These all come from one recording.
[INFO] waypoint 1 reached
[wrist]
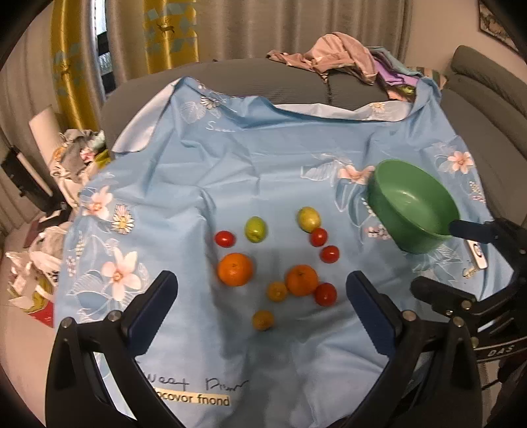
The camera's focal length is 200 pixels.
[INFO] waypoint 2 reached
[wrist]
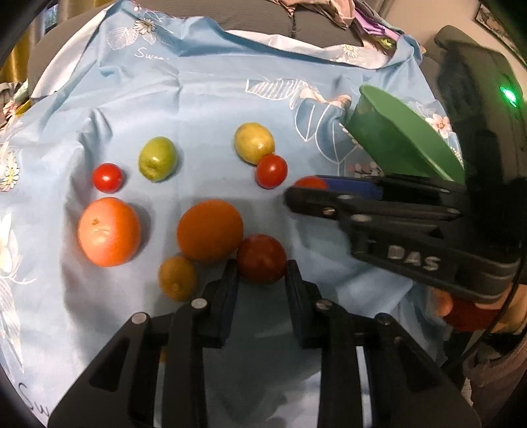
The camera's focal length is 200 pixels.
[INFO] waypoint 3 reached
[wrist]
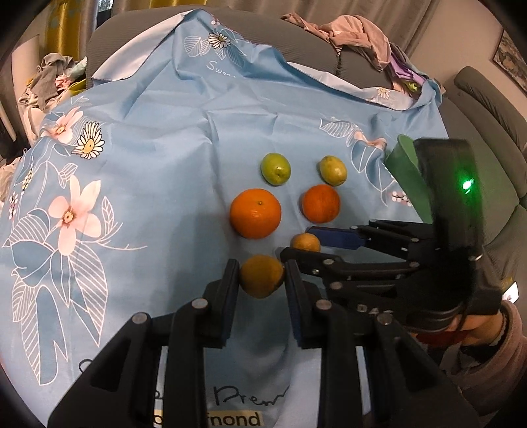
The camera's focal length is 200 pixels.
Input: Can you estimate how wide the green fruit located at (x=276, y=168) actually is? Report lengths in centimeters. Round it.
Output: 4 cm
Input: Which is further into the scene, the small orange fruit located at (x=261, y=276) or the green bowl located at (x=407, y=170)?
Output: the green bowl
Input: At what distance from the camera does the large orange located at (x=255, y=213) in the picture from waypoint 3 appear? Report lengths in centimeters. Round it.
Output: 16 cm
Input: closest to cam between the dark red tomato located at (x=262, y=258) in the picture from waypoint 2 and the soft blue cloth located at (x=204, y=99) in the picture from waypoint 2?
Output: the dark red tomato
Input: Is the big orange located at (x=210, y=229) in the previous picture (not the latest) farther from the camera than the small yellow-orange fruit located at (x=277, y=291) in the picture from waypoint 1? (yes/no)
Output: no
